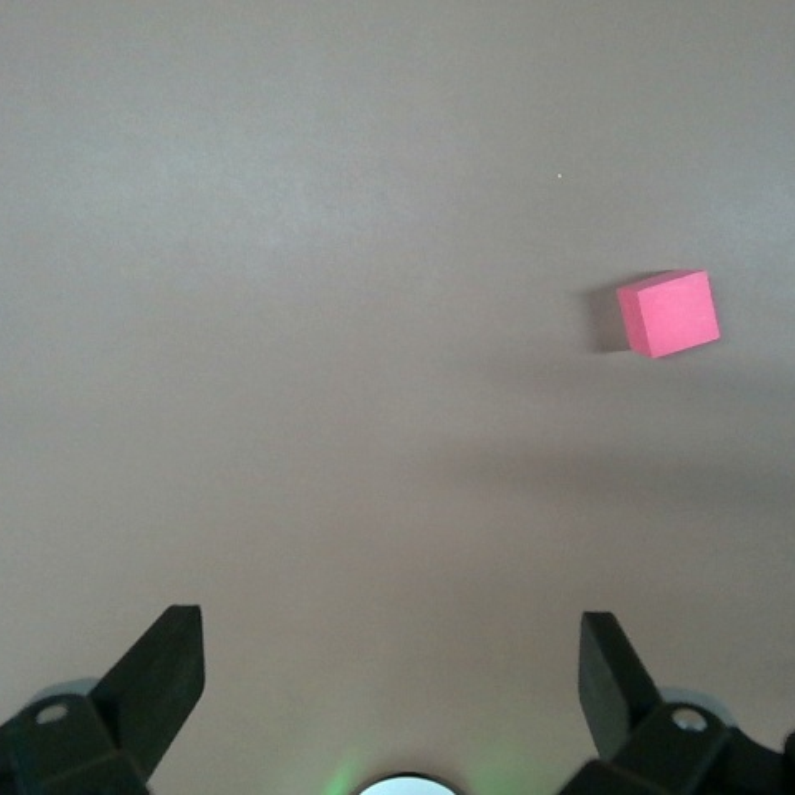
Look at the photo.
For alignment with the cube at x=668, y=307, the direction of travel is right.
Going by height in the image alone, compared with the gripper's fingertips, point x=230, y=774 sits lower.
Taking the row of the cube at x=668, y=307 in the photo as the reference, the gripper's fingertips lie below it.
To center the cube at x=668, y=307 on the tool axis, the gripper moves 20.5 centimetres right and 11.0 centimetres up.
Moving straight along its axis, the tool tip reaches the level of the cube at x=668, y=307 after 37.9 centimetres.
